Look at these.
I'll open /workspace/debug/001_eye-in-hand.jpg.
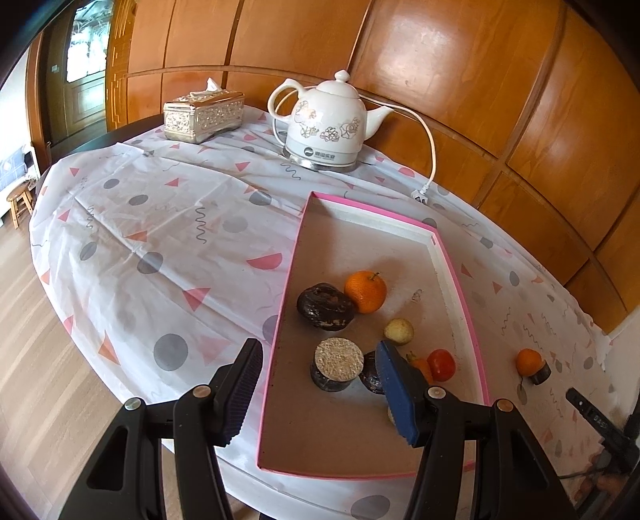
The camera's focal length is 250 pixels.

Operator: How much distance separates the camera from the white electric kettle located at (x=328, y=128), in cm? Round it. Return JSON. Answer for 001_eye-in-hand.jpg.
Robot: {"answer_cm": 36}
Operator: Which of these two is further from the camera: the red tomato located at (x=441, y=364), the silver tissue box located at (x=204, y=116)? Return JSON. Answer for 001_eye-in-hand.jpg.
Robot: {"answer": "silver tissue box"}
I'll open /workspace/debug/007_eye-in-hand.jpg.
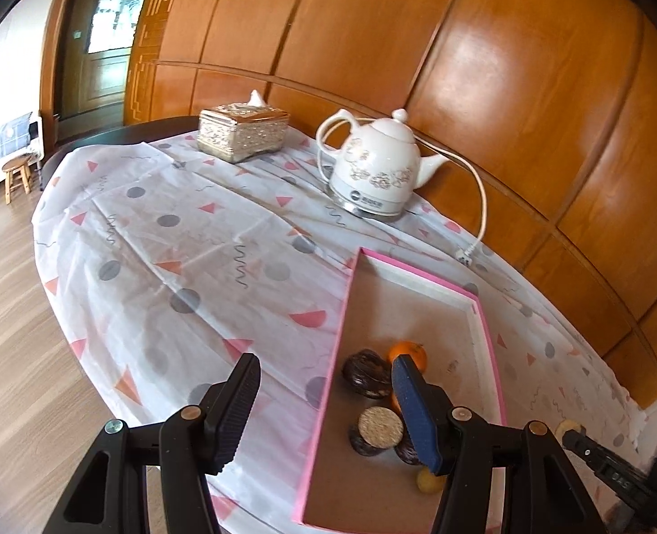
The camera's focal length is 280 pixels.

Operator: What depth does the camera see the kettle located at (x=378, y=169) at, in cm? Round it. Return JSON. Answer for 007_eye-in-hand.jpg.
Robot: {"answer_cm": 42}
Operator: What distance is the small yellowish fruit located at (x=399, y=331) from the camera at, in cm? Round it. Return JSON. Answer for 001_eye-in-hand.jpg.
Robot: {"answer_cm": 20}
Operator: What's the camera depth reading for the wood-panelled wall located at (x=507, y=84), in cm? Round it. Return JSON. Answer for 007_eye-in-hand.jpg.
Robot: {"answer_cm": 36}
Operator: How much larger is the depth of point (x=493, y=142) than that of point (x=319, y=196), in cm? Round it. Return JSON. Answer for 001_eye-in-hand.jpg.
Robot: {"answer_cm": 5}
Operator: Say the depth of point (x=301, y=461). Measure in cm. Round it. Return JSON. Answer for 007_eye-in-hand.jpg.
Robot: {"answer_cm": 16}
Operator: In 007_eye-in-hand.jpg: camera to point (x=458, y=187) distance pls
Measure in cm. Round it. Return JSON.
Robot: {"answer_cm": 51}
